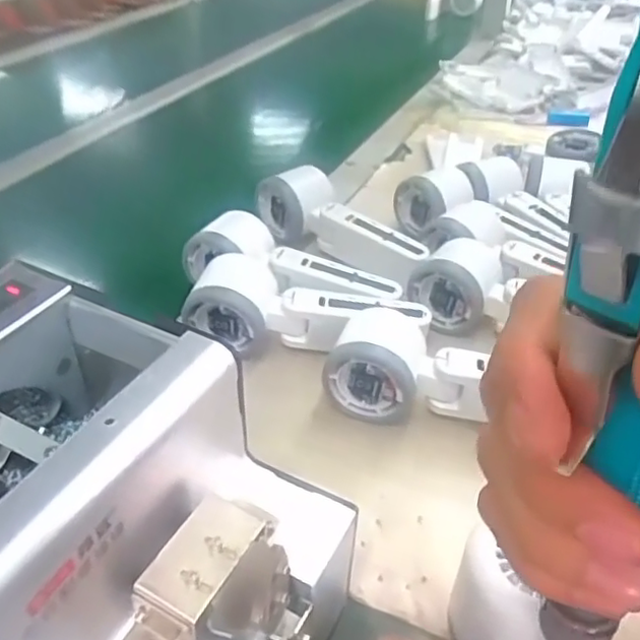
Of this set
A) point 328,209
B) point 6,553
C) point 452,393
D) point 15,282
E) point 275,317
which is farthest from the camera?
point 328,209

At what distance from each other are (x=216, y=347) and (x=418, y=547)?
6.82 inches

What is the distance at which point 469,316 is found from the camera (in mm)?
459

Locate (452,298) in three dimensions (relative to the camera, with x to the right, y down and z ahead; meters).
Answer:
(0.098, -0.016, 0.464)

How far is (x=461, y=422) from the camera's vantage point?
402 mm

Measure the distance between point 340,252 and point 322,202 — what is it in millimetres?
46

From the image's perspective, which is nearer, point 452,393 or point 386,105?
point 452,393

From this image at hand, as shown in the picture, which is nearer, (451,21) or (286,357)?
(286,357)

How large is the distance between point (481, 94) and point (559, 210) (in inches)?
14.08

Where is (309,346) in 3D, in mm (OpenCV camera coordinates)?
(-8, 19, 450)

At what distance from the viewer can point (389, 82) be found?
156.8cm

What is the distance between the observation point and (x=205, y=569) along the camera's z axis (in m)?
0.216

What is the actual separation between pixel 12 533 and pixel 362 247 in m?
0.380

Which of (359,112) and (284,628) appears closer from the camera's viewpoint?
(284,628)

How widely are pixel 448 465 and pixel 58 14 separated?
3.962ft

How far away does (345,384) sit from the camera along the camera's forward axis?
15.76 inches

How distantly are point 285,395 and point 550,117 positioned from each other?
0.575m

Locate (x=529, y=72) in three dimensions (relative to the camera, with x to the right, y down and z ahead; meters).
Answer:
(0.283, -0.333, 0.850)

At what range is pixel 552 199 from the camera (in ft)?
1.807

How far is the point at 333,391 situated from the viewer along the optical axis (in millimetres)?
403

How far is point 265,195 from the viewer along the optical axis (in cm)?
56.1

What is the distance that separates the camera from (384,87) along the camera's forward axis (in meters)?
1.581

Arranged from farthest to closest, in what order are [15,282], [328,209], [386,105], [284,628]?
1. [386,105]
2. [328,209]
3. [15,282]
4. [284,628]
